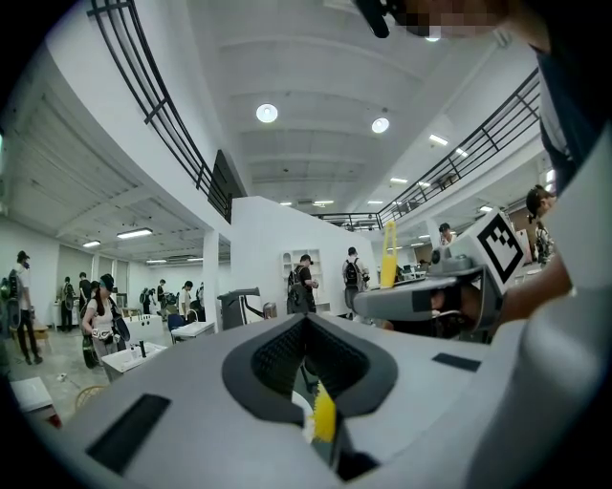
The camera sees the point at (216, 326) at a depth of 227.3 cm.
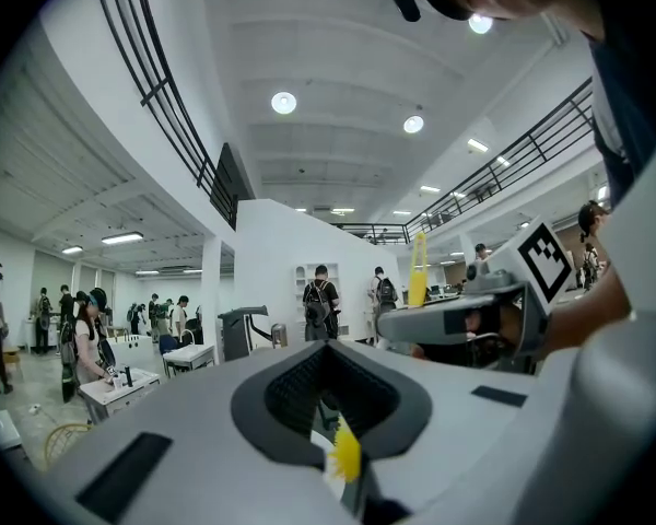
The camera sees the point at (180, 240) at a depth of 282.8 cm.
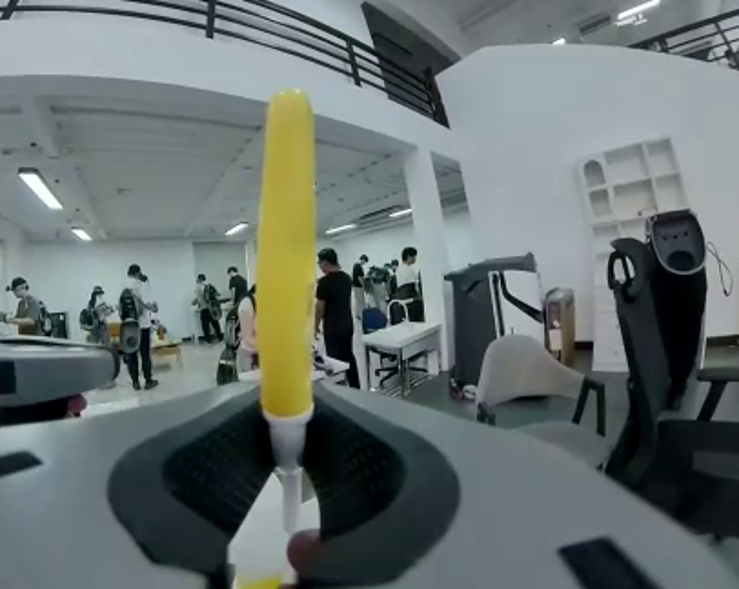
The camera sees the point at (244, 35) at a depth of 144.7 cm.
